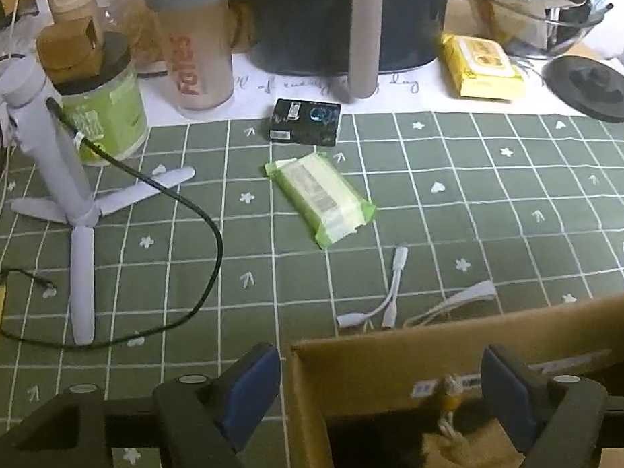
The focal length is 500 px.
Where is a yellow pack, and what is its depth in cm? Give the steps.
Pixel: (480, 67)
Edges: (443, 65), (519, 72)
Span in the image = √((519 − 443)² + (72 − 65)²) = 76 px
Physical span ≈ 9.9 cm
Depth = focal length × physical span / span in the image = 500 × 9.9 / 76 = 65.1 cm
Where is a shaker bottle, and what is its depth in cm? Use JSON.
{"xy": [194, 39], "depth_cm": 45.7}
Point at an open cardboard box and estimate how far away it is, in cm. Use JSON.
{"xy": [520, 329], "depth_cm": 24.5}
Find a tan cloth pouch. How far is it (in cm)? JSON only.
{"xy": [453, 453], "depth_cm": 23.3}
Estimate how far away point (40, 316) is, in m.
0.371
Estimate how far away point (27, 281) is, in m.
0.390
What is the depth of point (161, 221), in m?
0.450
